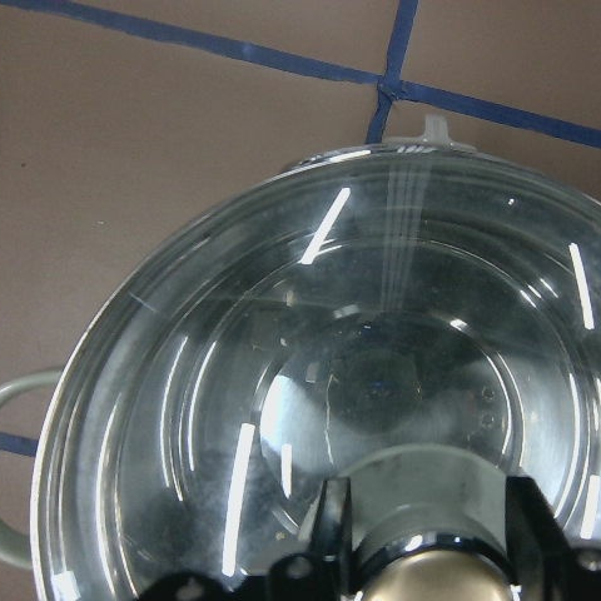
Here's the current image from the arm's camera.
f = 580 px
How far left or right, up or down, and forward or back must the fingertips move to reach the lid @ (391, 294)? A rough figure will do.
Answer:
1 centimeter to the left, then 5 centimeters up, then 7 centimeters forward
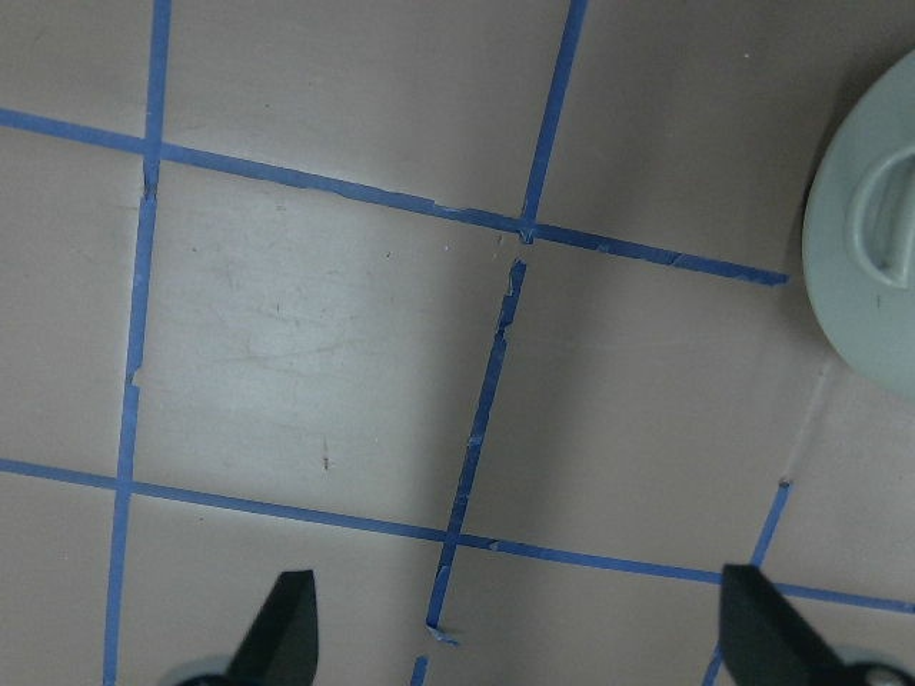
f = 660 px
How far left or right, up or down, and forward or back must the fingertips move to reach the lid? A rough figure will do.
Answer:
19 centimeters to the right, then 10 centimeters up, then 20 centimeters forward
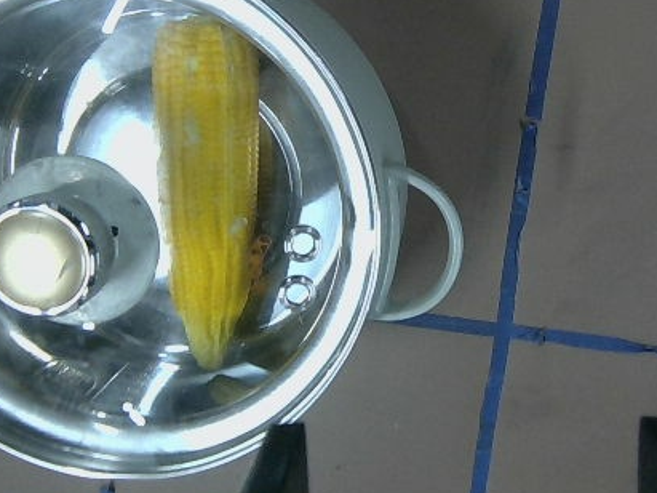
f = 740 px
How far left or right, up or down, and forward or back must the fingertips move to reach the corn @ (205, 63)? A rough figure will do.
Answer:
11 centimeters to the left, then 9 centimeters up, then 20 centimeters forward
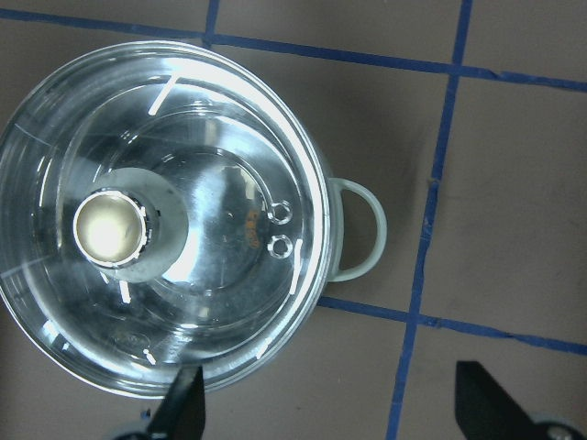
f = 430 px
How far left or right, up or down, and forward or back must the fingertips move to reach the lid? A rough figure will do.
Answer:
9 centimeters to the left, then 4 centimeters up, then 10 centimeters forward
